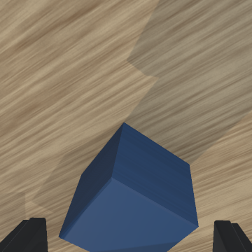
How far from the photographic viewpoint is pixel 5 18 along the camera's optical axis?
0.421 feet

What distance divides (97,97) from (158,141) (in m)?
0.04

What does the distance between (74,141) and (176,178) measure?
0.200 ft

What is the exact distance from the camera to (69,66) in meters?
0.14

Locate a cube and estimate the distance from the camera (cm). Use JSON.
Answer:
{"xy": [132, 198], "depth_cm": 11.4}

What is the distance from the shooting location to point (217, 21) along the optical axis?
11.8 cm

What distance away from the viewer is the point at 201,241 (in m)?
0.19

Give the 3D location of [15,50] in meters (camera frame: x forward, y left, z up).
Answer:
(0.135, 0.052, 0.036)

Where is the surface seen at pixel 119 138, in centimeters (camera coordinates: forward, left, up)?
(13.5, 0.3, -0.6)

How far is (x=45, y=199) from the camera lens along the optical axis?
18.5 cm

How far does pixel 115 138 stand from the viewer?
14.4 cm

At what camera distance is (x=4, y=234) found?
20.7 cm

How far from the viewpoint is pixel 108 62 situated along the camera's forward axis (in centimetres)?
13.3
